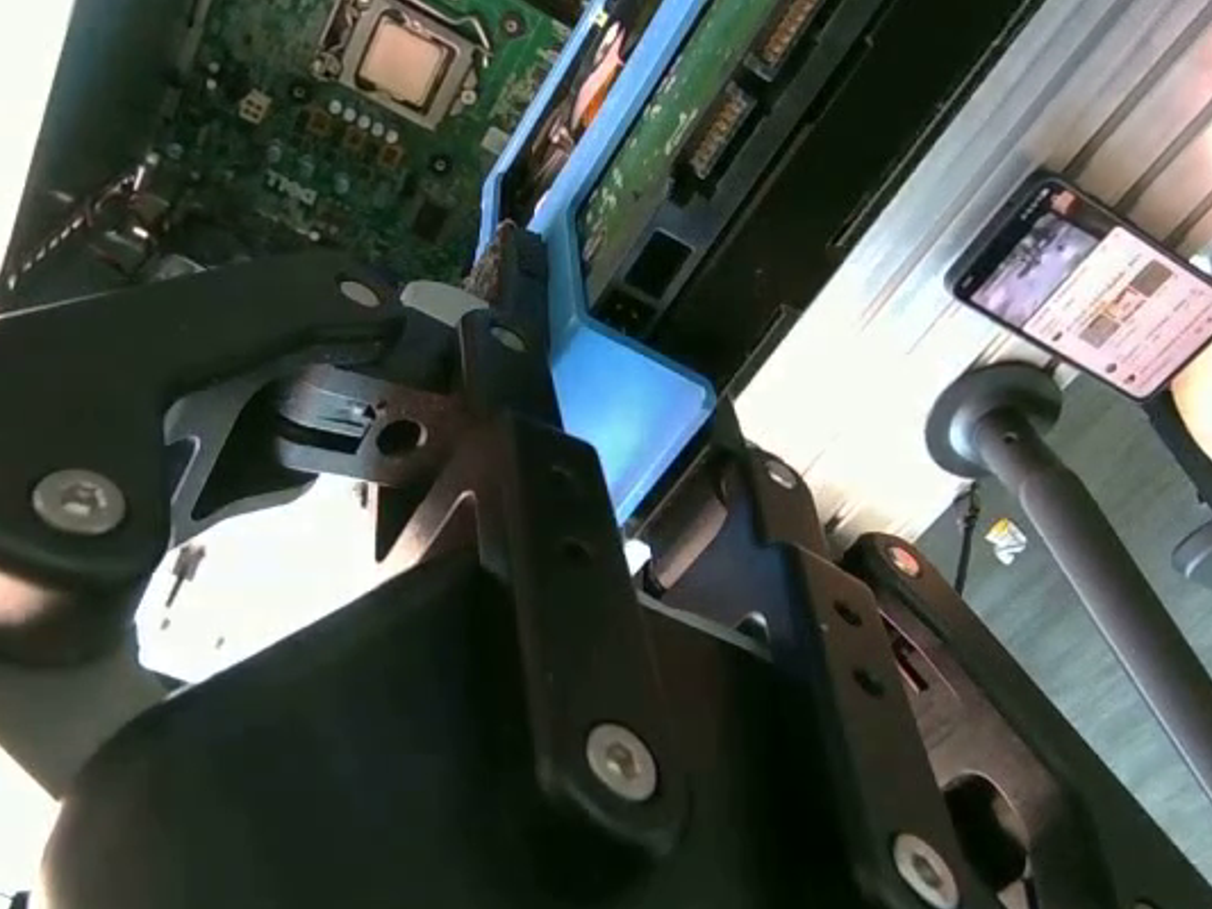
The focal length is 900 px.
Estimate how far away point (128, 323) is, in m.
0.086
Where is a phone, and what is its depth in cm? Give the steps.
Pixel: (1058, 271)
Opposite edges: (1054, 353), (1136, 230)
Span in pixels = √((1136 - 1054)² + (353 - 230)²) = 148 px
True span ≈ 7.7 cm
Distance = focal length · true span / span in pixels = 900 · 7.7 / 148 = 46.8 cm
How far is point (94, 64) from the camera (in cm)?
31.8
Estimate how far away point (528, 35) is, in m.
0.413
